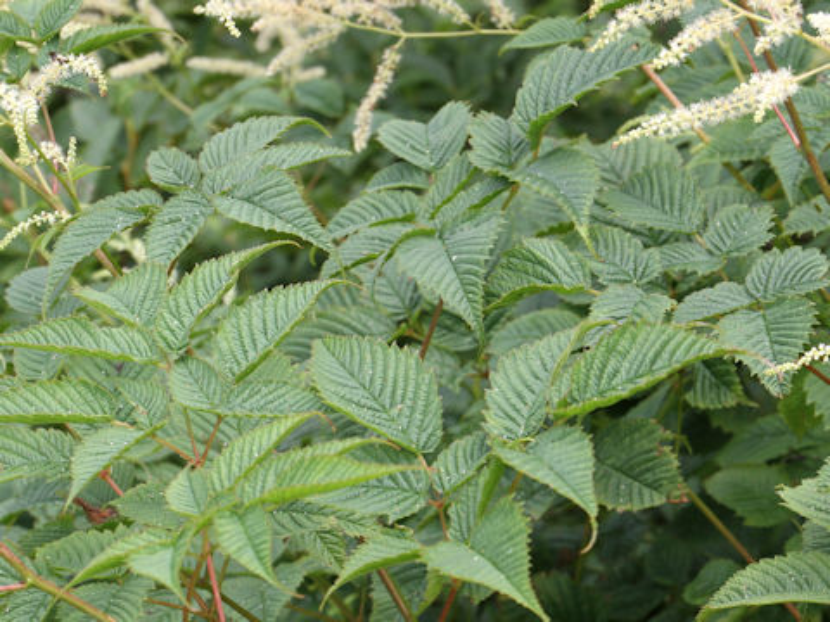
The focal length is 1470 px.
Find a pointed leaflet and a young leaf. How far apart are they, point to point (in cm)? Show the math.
Pointed leaflet: at (308, 474), depth: about 59.8 cm
Young leaf: at (632, 363), depth: about 65.1 cm
Offset in the image plane: about 14.6 cm
Depth offset = 65.1 - 59.8 = 5.3 cm
Straight-line distance = sqrt(offset in the image plane^2 + depth offset^2) = sqrt(14.6^2 + 5.3^2) = 15.5 cm
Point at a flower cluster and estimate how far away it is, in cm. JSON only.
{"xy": [721, 107], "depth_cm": 72.8}
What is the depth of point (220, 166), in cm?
81.4
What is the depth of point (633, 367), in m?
0.65
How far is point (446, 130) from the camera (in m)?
0.87
